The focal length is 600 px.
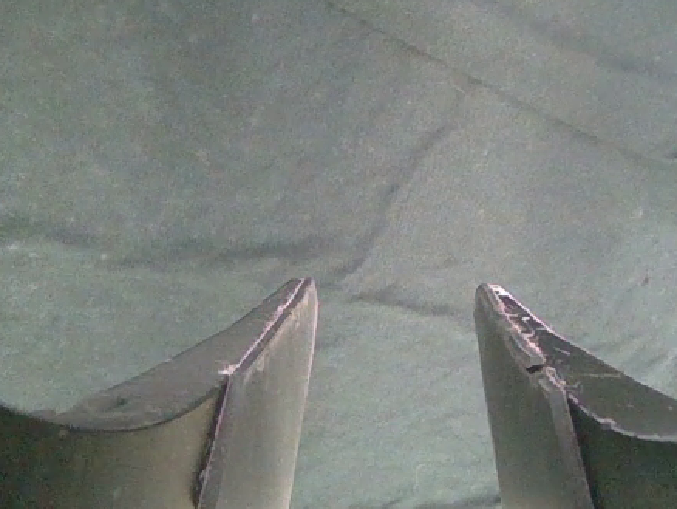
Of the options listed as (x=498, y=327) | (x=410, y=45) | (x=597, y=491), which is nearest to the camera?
(x=597, y=491)

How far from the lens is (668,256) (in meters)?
0.392

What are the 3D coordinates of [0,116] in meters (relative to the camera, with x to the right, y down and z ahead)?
(-0.118, -0.049, 0.220)

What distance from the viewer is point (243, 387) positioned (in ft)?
0.283

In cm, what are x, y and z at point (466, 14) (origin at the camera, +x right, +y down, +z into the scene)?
(5.9, -11.1, 26.8)

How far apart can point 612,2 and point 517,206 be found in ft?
0.391

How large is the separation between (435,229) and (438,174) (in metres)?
0.030

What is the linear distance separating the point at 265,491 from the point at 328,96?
0.191 m

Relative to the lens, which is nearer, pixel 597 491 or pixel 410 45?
pixel 597 491

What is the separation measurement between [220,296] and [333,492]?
0.148 meters

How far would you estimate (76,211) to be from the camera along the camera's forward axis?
9.53 inches

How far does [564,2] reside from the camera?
28.5cm

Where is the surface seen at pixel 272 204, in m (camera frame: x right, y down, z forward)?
(-0.028, -0.022, 0.271)

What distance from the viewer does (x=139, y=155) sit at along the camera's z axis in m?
0.242

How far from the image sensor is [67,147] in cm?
23.2

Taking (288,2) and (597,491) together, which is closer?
(597,491)

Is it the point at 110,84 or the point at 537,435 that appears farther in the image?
the point at 110,84

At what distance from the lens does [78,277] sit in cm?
25.3

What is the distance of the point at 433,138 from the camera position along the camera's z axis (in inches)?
11.33

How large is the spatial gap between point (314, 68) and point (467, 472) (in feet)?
0.915

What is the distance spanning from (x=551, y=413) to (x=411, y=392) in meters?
0.275

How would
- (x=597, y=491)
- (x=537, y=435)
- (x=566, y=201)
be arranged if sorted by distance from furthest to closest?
(x=566, y=201) → (x=537, y=435) → (x=597, y=491)

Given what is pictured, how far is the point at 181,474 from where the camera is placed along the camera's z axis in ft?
0.210
